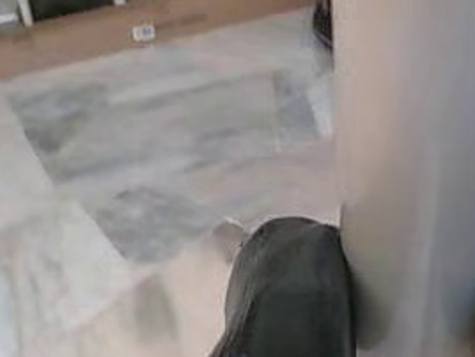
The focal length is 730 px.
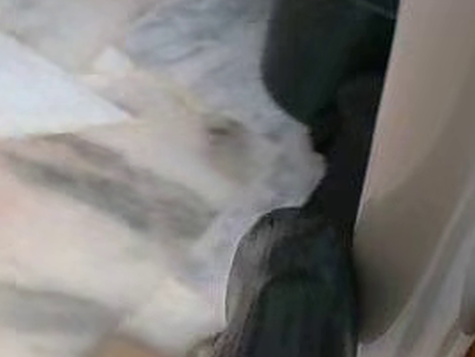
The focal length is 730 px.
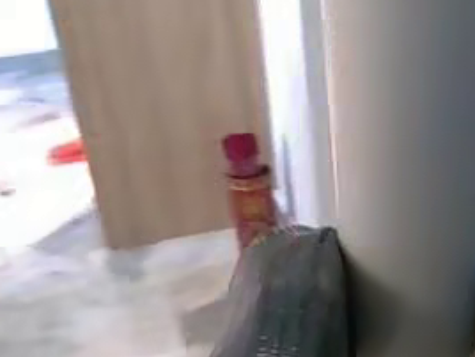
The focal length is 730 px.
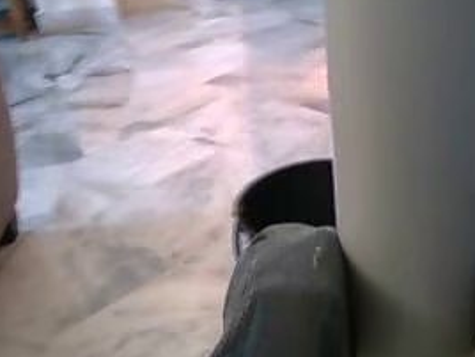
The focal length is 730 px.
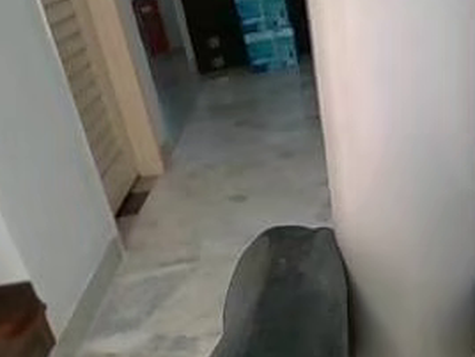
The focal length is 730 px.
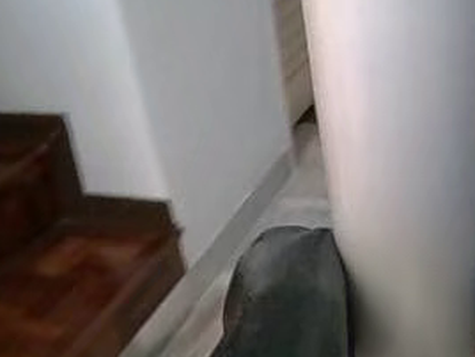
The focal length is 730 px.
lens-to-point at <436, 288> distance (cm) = 8.4
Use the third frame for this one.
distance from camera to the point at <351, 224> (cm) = 8.5
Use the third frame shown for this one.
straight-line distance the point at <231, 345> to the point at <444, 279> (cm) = 2.8
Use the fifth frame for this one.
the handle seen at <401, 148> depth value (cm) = 7.7
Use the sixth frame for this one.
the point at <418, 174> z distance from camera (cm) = 7.8
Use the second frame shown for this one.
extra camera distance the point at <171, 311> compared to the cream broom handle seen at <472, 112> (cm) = 78.8
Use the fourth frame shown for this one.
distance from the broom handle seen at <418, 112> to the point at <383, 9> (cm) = 1.2
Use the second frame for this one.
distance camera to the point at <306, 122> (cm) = 104.0
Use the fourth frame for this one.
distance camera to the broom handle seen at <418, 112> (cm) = 7.4
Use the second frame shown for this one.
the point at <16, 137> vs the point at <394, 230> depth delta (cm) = 87.2
